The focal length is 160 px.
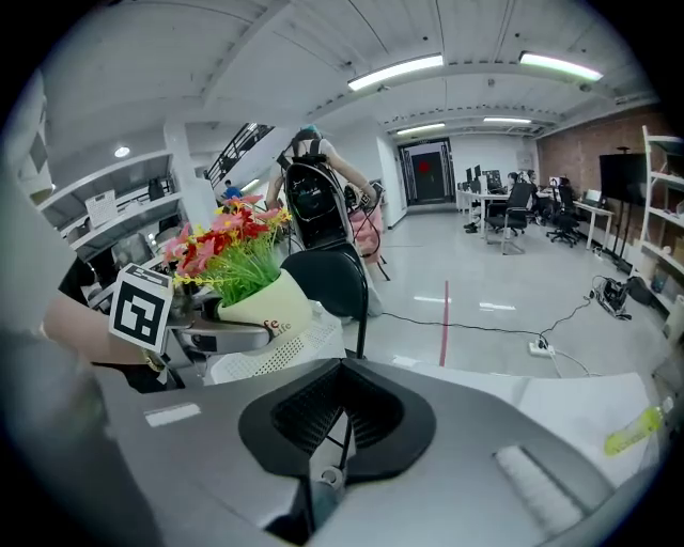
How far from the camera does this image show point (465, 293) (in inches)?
50.36

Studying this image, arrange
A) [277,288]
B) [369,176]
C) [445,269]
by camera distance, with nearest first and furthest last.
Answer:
1. [277,288]
2. [445,269]
3. [369,176]

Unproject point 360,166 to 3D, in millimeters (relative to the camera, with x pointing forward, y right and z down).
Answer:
(3494, 451, -2758)

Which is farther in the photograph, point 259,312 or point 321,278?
point 321,278

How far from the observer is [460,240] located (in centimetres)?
237.5

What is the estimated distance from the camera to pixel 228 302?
0.568ft

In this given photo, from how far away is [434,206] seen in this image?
5.104m

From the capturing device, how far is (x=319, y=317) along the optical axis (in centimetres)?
51.0

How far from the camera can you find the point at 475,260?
5.667 ft

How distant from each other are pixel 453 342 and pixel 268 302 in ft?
3.841

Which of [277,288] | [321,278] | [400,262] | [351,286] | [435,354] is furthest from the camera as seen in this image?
[400,262]

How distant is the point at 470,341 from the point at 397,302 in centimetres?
69.3

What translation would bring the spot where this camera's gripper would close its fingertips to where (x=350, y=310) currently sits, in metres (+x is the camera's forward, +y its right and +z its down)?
(0.363, 0.030, 0.041)

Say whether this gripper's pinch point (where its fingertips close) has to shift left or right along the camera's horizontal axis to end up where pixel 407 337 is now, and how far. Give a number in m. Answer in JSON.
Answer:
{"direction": "right", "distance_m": 0.471}

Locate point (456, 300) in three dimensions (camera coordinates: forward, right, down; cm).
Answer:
(123.2, 99.7, 19.5)

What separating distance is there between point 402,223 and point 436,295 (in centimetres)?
347.4

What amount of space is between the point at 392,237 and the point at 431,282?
193.7cm

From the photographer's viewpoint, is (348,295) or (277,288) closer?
(277,288)

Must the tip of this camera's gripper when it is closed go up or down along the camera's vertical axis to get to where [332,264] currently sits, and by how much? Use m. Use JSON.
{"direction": "up", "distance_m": 0.097}

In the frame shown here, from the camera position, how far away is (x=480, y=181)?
198.1 centimetres

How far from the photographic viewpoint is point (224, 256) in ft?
0.500

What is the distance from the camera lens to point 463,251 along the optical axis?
2.014 metres

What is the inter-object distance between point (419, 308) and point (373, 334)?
47.2cm

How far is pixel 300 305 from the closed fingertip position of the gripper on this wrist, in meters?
0.117

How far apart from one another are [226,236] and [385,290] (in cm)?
162.6

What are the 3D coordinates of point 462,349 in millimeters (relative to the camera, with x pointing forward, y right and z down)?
(838, 759, 453)

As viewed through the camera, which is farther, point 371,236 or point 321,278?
point 371,236
